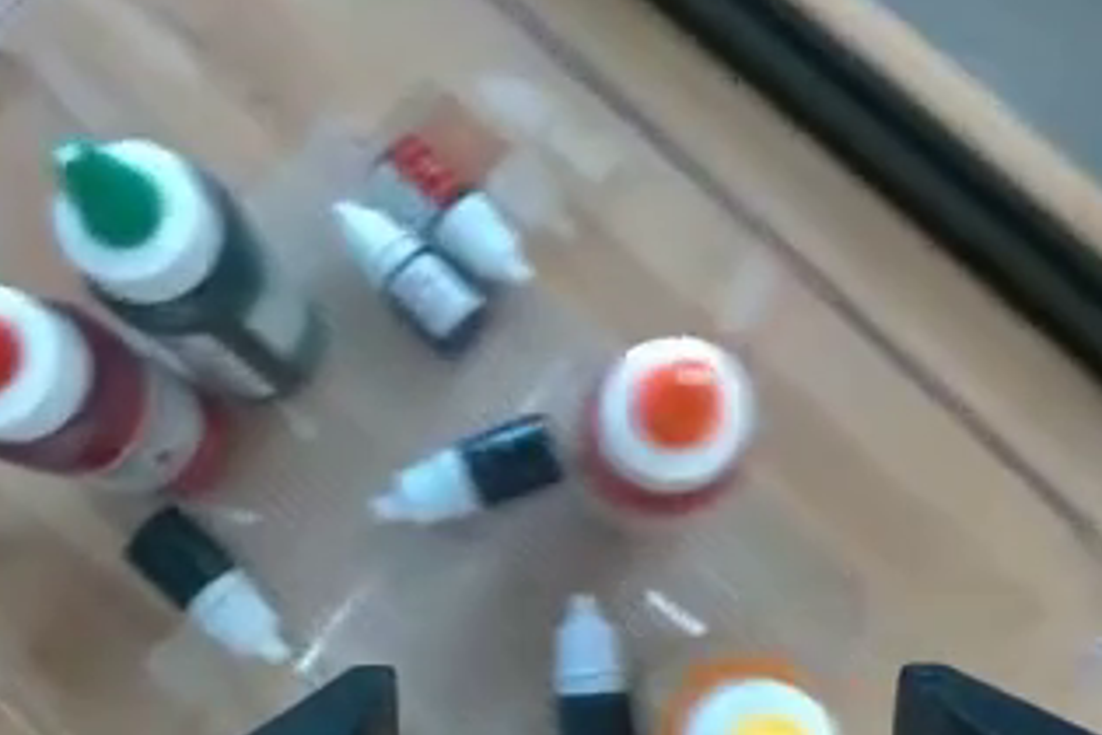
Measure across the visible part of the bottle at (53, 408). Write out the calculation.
Real span ≈ 3.3 cm
Edge pixels: (35, 466), (83, 312)
Span in pixels = √((83 − 35)² + (466 − 312)²) = 161 px
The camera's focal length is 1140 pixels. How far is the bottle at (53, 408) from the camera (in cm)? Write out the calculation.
Depth = focal length × real span ÷ span in pixels = 1140 × 3.3 ÷ 161 = 23.4 cm
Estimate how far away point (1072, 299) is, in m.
0.30
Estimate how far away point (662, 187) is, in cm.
31.3
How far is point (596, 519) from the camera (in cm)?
30.6
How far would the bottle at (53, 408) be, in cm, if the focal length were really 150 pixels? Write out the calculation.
Depth = focal length × real span ÷ span in pixels = 150 × 3.3 ÷ 161 = 3.1 cm
